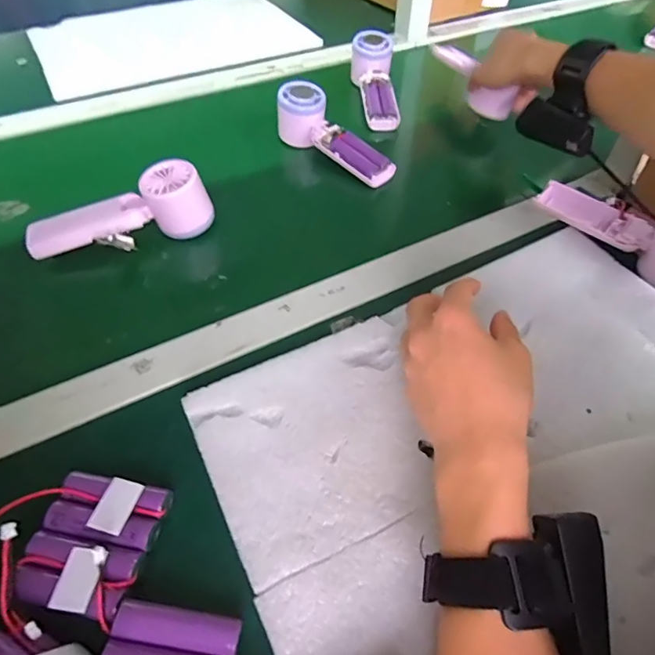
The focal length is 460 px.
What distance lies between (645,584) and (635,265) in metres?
0.28

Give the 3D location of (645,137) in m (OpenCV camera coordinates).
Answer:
(0.265, -0.158, 0.370)

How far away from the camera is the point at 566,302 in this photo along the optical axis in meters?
0.39

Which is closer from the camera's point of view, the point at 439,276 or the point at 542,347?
the point at 542,347

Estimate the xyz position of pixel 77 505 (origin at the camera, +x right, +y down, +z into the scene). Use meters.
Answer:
(-0.154, 0.110, 0.290)

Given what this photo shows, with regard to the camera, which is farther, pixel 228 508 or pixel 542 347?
pixel 542 347

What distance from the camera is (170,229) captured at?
0.45 m

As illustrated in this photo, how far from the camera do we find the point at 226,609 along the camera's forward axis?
26.1cm

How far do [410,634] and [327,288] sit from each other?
0.27m

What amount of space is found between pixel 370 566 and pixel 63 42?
93.5 centimetres

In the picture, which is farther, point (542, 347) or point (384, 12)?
point (384, 12)

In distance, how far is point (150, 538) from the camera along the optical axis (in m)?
0.28

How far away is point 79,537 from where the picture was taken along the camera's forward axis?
0.28m

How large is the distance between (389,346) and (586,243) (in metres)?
0.23

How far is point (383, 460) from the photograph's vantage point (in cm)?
31.1

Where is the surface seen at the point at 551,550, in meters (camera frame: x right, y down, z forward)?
(0.117, 0.117, 0.237)

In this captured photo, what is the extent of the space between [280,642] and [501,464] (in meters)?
0.15

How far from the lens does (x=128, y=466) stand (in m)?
0.32

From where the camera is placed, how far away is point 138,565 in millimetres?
273

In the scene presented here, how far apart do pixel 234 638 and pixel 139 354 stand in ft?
0.71

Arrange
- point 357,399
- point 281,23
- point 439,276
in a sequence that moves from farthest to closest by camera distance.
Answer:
point 281,23, point 439,276, point 357,399

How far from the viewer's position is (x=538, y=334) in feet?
1.22

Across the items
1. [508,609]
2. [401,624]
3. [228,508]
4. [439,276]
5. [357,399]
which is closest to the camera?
[508,609]
